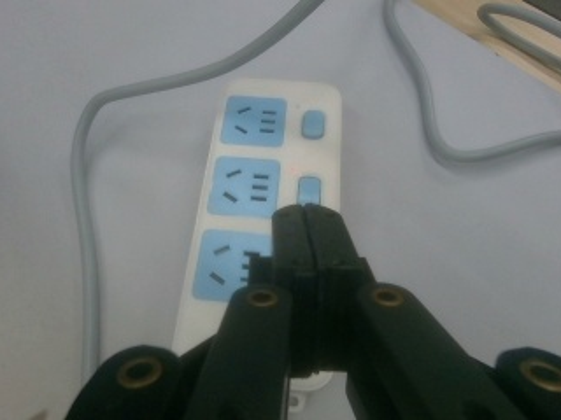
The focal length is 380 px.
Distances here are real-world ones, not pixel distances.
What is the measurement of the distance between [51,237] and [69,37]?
0.520ft

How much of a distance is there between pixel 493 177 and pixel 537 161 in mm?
32

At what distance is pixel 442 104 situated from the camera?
0.26 meters

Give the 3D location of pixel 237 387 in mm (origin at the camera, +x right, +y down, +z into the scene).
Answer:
(-6, 24, 51)

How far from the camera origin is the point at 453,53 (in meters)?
0.28

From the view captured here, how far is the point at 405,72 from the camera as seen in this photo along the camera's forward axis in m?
0.27

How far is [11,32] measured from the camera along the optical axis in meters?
0.28

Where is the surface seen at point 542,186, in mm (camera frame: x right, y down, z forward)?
(157, -14, 232)

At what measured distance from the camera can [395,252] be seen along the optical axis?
21.3 cm

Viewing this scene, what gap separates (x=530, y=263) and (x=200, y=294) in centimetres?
17.8

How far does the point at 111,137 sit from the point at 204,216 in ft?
0.33

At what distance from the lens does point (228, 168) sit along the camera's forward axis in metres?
0.20

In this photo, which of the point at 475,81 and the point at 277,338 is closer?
the point at 277,338

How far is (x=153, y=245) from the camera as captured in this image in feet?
0.69

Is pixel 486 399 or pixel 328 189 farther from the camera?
pixel 328 189

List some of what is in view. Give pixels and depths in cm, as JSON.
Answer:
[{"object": "power strip", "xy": [249, 184], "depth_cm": 19.5}]

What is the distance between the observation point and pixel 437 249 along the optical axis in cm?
21.4

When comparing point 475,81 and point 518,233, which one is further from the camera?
point 475,81
